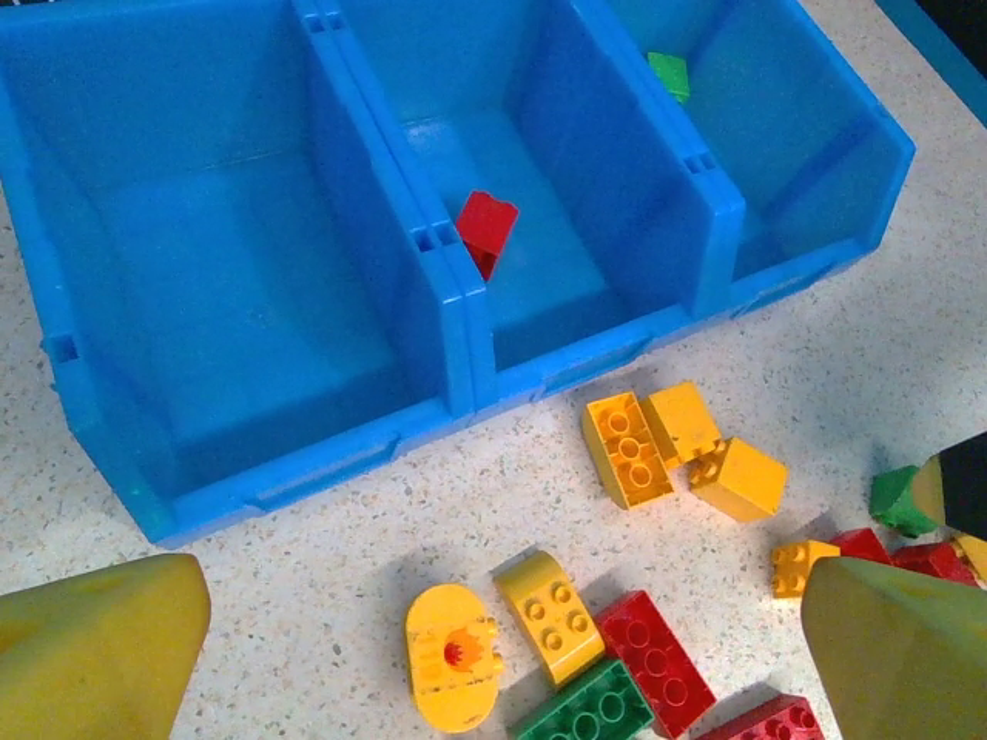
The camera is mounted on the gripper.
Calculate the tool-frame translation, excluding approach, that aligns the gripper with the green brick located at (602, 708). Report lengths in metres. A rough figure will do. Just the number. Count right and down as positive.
[+0.05, +0.21]
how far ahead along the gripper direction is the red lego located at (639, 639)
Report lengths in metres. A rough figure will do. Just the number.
0.14
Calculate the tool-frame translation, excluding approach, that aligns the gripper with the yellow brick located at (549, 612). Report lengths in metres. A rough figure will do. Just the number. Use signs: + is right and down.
[+0.02, +0.17]
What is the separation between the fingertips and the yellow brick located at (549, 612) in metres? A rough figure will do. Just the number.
0.23
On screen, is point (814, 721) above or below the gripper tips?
below
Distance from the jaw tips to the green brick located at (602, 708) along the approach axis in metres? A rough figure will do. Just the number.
0.12
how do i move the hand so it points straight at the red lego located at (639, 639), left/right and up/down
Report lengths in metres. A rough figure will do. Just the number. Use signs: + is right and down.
[+0.07, +0.19]
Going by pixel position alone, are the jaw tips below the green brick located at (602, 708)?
no
